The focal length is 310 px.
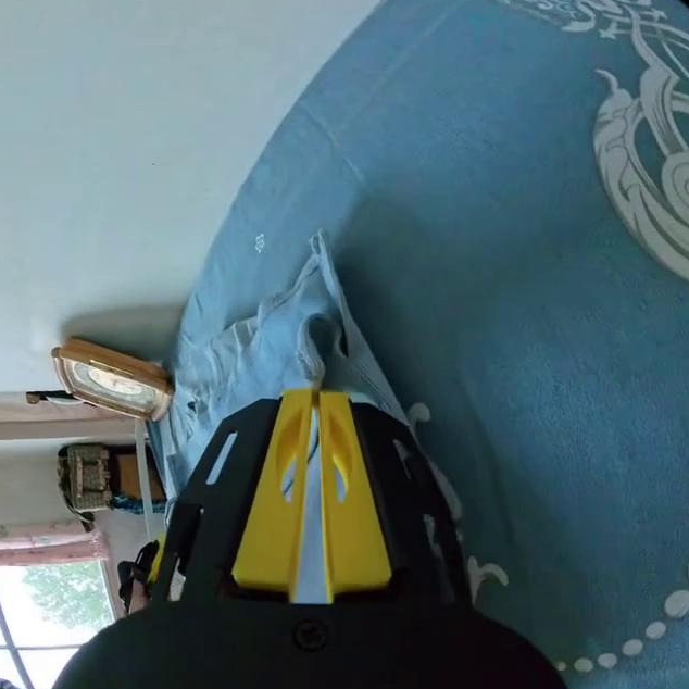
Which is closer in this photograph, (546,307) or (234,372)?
(546,307)

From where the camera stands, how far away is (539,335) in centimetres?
15.3

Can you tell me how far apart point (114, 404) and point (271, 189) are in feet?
3.619

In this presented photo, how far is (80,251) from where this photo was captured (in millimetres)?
484

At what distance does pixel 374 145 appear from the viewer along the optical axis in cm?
25.3

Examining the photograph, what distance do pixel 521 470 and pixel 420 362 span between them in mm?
98

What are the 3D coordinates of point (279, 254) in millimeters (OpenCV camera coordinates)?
(-76, -110, 363)

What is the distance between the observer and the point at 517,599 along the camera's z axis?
13.2 cm

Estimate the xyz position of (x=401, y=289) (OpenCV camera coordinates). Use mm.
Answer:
(42, -41, 228)

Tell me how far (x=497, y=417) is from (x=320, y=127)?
0.351 metres

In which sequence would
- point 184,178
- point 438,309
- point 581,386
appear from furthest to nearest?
point 184,178 > point 438,309 > point 581,386

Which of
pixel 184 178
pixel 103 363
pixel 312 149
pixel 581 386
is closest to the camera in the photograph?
pixel 581 386

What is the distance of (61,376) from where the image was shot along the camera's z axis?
0.741m

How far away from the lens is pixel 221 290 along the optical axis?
0.528 meters

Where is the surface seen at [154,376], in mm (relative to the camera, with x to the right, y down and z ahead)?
(-576, 80, 822)

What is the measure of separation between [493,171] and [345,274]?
0.148 m

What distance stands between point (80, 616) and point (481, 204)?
4.436 m

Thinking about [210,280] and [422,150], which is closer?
[422,150]

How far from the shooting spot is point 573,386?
0.136 metres

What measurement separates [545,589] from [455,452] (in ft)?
0.350

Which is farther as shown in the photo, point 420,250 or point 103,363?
point 103,363

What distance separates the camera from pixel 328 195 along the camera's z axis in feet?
0.976

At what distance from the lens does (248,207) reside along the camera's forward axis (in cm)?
45.7
